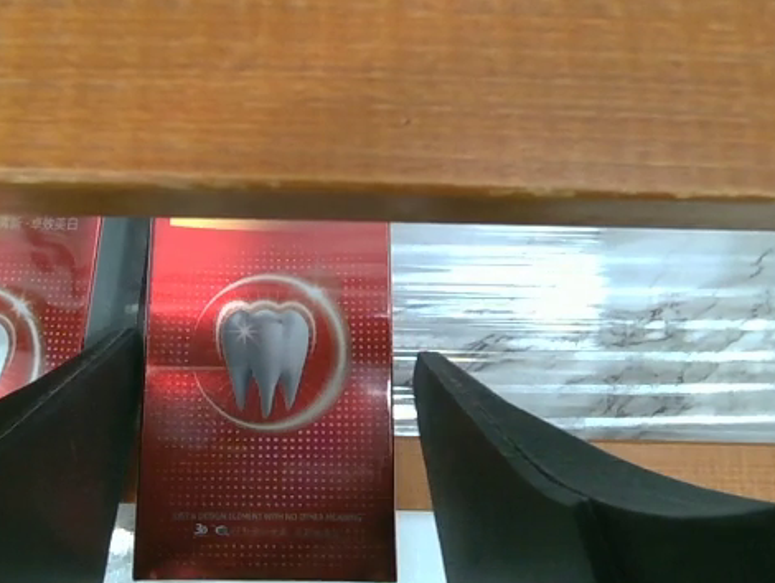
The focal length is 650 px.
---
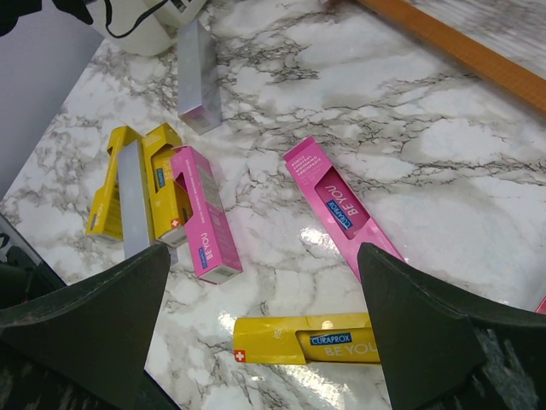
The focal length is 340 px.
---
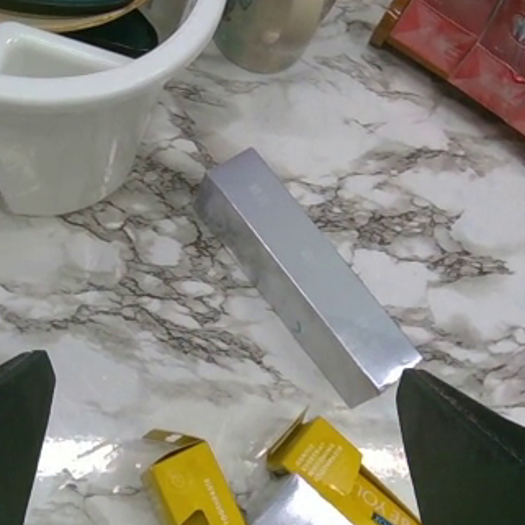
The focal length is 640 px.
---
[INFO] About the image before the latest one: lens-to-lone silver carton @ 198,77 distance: 42.2 cm
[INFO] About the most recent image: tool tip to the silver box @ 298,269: 23.8 cm
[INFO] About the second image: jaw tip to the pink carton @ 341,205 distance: 15.6 cm
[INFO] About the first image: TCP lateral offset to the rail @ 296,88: right by 0.6 cm
